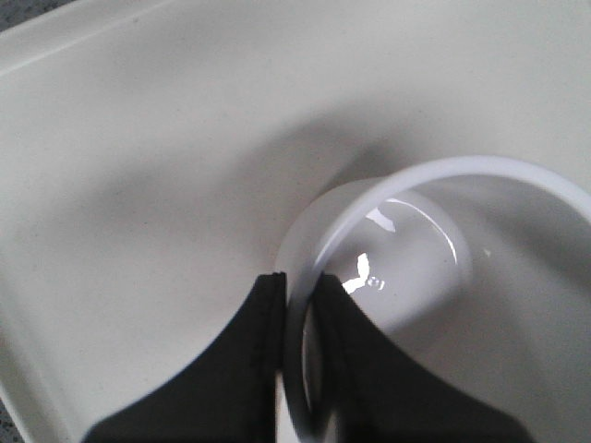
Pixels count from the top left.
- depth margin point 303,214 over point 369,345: 4 inches
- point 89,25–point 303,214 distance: 4 inches
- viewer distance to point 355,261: 7 inches
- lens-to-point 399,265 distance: 8 inches
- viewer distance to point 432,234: 8 inches
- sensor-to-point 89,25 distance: 7 inches
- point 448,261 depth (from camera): 8 inches
